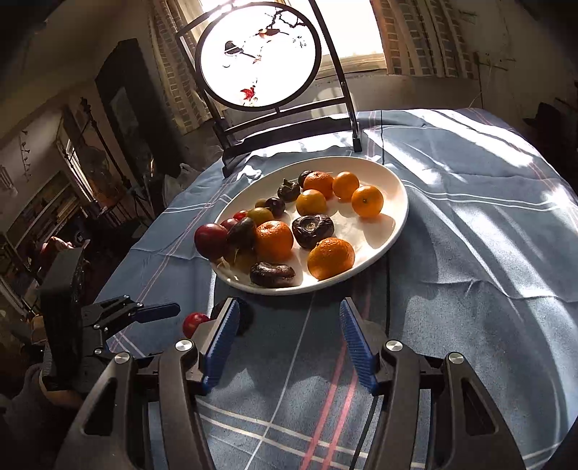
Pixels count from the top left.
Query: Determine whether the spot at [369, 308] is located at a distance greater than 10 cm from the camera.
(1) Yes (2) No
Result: (1) Yes
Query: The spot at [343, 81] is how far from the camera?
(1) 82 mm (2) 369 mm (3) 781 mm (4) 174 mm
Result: (2) 369 mm
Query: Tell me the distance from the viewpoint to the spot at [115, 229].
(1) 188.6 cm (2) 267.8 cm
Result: (2) 267.8 cm
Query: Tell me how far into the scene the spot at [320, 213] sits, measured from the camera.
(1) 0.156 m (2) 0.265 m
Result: (2) 0.265 m
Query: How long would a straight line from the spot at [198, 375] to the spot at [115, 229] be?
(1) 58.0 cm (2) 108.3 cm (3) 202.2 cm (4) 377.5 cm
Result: (4) 377.5 cm
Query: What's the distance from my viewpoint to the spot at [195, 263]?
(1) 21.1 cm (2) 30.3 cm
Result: (2) 30.3 cm
